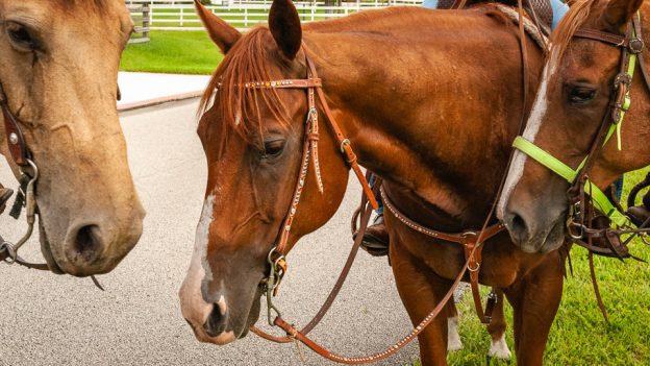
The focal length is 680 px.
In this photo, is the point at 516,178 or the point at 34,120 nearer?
the point at 34,120

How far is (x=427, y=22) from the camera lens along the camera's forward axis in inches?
112

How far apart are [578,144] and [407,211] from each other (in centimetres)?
79

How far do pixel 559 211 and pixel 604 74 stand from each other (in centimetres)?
56

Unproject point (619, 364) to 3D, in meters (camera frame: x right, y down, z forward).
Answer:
(1.82, 1.12, 4.20)

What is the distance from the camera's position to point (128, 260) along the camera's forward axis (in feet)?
19.7

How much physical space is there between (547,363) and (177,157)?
6464 mm

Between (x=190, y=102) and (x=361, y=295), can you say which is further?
(x=190, y=102)

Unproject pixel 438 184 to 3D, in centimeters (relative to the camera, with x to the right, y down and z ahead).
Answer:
(48, 0, 289)

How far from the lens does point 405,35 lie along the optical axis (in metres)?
2.75

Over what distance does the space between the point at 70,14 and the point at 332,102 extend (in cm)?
94

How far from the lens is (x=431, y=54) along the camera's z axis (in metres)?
2.73

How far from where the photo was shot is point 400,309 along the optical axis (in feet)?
17.1

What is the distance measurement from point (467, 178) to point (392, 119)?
0.49 m

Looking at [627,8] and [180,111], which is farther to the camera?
[180,111]

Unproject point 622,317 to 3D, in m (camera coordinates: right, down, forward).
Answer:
(2.09, 0.94, 4.79)

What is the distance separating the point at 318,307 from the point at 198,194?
3.05m

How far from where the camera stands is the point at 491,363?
423cm

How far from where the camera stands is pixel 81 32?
2.24m

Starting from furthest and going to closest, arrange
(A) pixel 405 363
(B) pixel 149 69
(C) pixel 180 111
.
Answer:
(B) pixel 149 69
(C) pixel 180 111
(A) pixel 405 363

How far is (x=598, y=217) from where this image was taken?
3232 millimetres

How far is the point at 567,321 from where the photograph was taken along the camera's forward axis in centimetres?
472

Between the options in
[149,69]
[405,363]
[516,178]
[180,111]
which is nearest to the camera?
[516,178]
